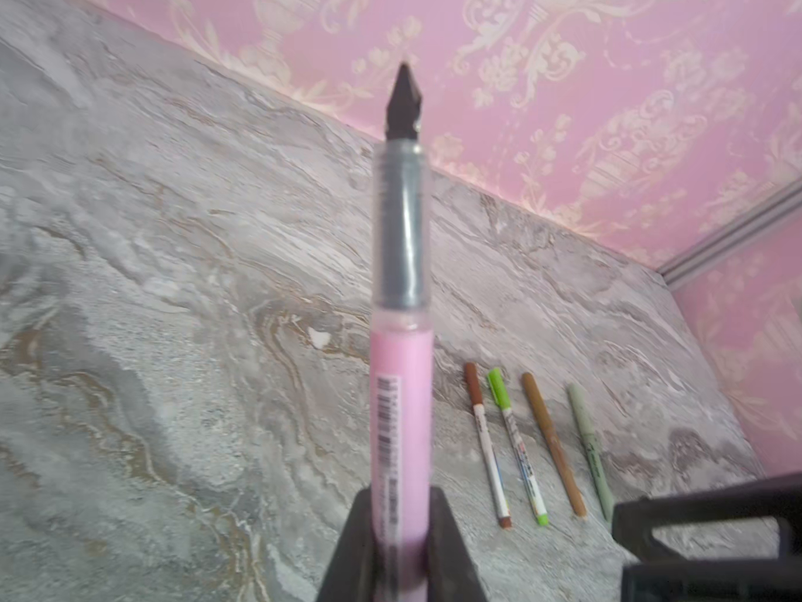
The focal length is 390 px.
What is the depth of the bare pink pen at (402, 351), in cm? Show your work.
True span ~ 1.1 cm
Edge pixels: (370, 351), (432, 352)
Apparent span = sqrt((432 - 370)**2 + (352 - 351)**2) = 62 px
Depth = focal length * true span / apparent span = 390 * 1.1 / 62 = 6.9 cm
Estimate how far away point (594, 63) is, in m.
0.54
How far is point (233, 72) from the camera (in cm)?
49.7
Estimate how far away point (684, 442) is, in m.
0.55
